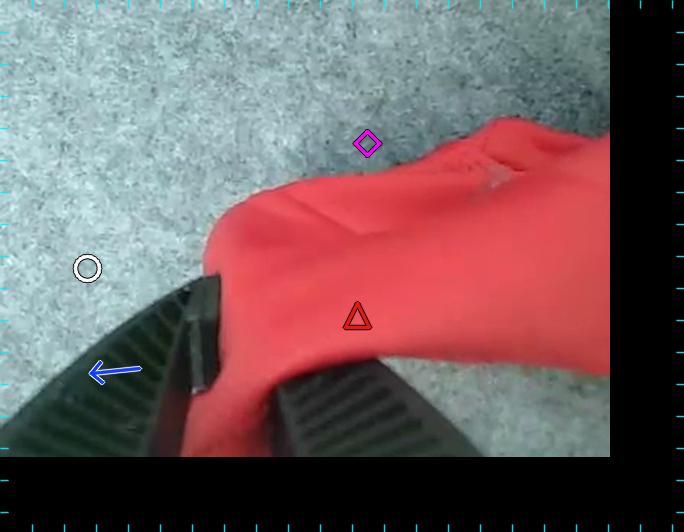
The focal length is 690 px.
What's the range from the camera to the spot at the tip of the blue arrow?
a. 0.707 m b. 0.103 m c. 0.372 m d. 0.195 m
b
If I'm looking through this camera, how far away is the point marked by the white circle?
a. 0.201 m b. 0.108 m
a
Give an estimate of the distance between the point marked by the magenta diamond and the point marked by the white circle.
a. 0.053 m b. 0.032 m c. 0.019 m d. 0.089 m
d
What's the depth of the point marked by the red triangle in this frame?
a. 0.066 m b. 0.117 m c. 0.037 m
b
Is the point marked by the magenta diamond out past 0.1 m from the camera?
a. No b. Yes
b
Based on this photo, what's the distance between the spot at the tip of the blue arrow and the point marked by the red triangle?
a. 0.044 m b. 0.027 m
a
